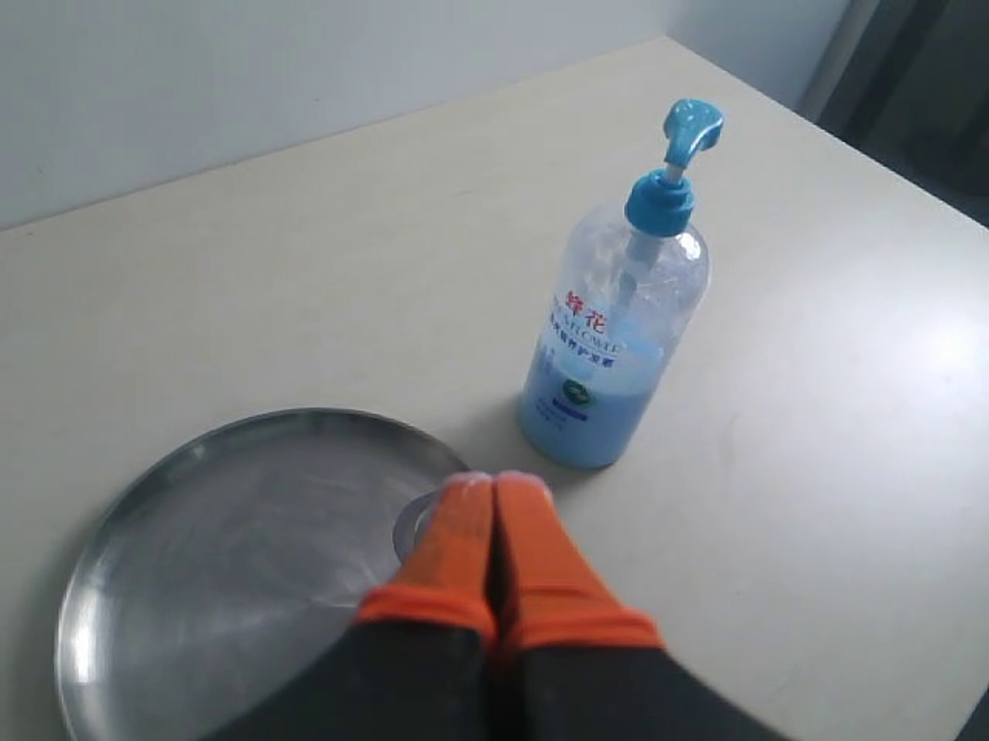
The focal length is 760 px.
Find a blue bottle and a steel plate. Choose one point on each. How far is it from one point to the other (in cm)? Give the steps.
Blue bottle: at (634, 277), depth: about 42.3 cm
Steel plate: at (227, 567), depth: about 45.1 cm
Difference across the image: about 28.9 cm
Depth difference = 45.1 - 42.3 = 2.8 cm
Straight-line distance = sqrt(difference across the image^2 + depth difference^2) = sqrt(28.9^2 + 2.8^2) = 29.0 cm
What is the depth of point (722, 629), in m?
0.475
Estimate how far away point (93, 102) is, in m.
0.589
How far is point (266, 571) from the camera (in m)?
0.453
